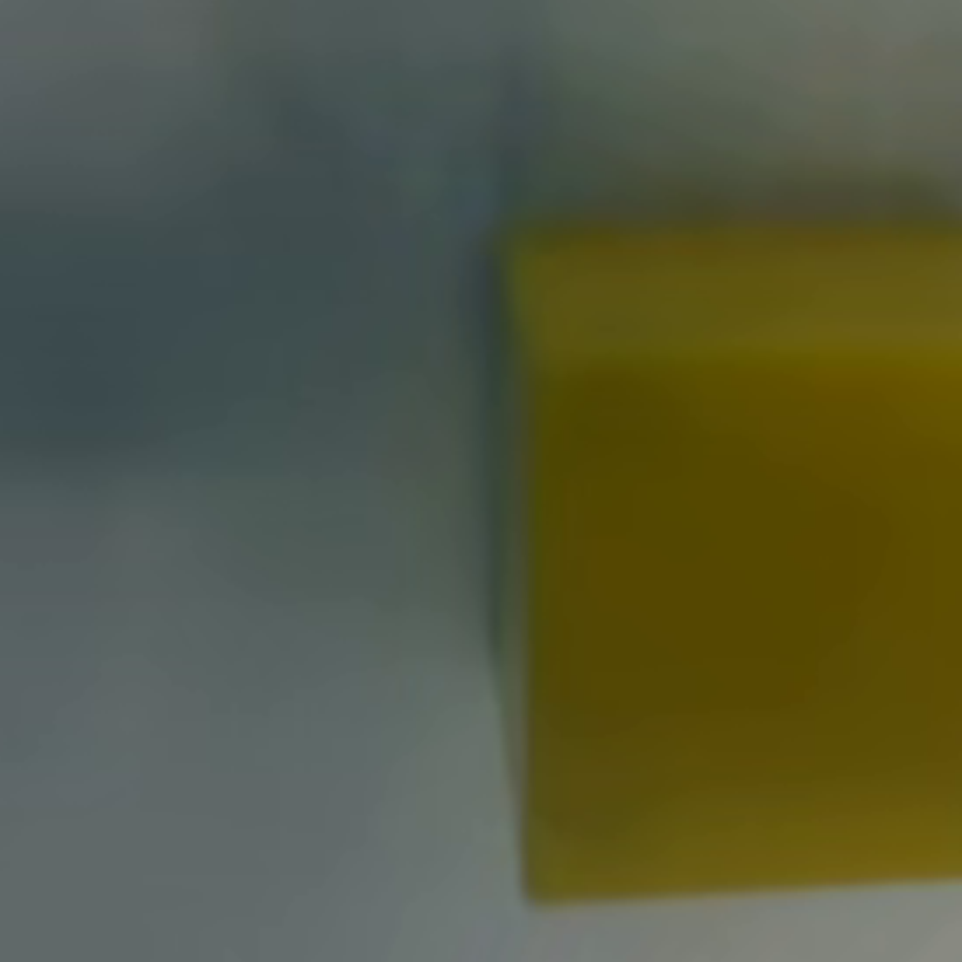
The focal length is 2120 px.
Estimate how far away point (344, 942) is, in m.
0.190
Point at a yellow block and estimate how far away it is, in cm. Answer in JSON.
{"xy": [820, 477], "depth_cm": 14.5}
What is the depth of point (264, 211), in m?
0.171
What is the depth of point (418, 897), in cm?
18.9
